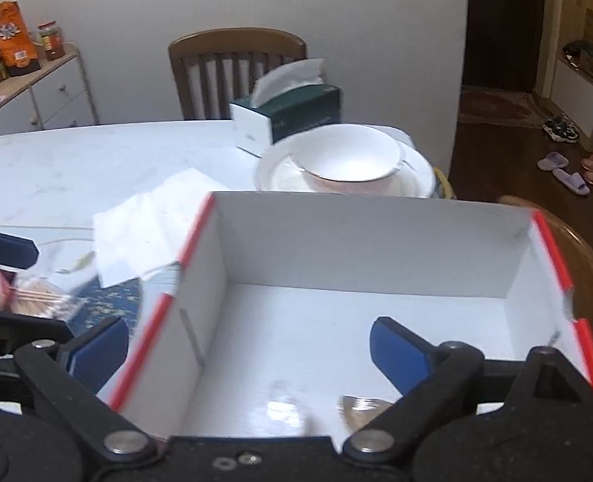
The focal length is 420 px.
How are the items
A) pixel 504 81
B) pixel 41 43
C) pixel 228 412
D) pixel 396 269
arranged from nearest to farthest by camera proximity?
1. pixel 228 412
2. pixel 396 269
3. pixel 41 43
4. pixel 504 81

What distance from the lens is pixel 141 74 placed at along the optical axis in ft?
4.212

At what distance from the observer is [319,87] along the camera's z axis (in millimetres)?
592

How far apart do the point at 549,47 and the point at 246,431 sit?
10.264ft

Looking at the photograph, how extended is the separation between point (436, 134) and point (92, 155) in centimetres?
112.9

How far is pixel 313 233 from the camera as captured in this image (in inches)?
13.97

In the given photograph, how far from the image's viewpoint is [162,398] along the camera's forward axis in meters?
0.251

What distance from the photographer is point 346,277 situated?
15.05 inches

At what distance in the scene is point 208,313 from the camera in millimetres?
340

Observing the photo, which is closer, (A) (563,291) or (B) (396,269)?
(A) (563,291)

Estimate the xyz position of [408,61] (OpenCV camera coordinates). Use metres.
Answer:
(0.366, -0.559, 1.205)

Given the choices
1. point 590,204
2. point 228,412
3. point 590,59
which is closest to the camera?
point 228,412

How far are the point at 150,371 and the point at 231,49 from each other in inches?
45.74

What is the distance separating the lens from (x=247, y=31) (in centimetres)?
112.8

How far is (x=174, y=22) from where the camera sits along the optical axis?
1162mm

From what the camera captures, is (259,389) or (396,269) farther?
(396,269)

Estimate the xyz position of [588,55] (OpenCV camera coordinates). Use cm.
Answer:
(185.7, -110.2, 193.0)

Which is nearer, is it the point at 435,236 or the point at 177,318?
the point at 177,318

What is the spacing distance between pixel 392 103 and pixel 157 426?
1273mm

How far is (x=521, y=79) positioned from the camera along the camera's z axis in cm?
261.0

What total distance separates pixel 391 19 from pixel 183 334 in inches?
46.24

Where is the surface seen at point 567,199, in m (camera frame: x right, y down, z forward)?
(1.356, -0.187, 1.751)
